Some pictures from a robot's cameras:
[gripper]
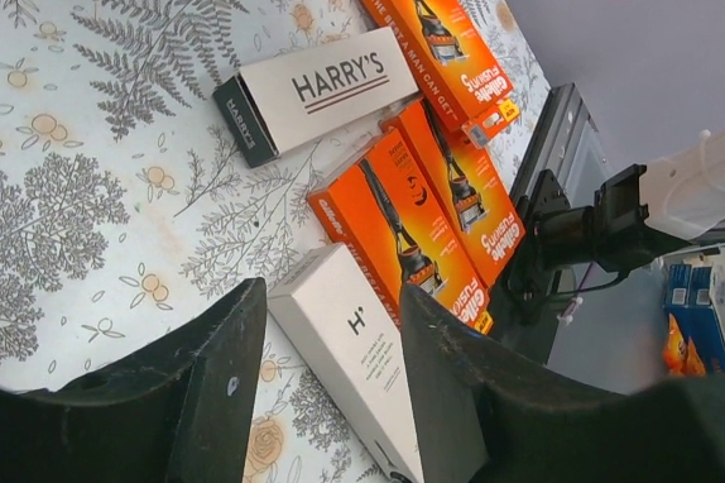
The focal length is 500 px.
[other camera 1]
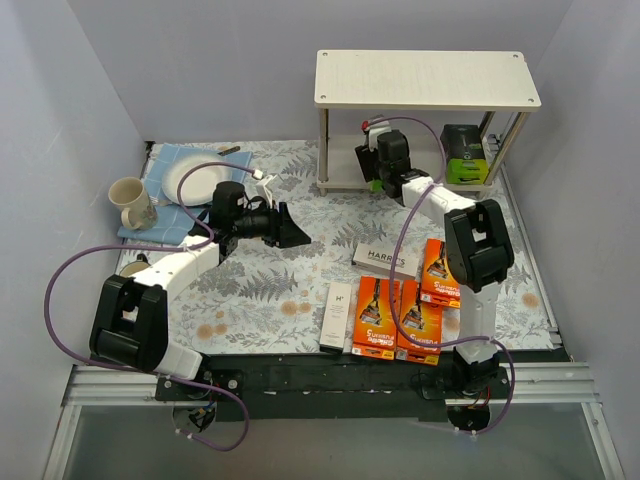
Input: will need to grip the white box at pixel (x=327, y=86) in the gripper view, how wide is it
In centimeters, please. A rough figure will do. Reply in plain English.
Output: The true width of the white box at pixel (x=327, y=86) in the gripper view is 6 cm.
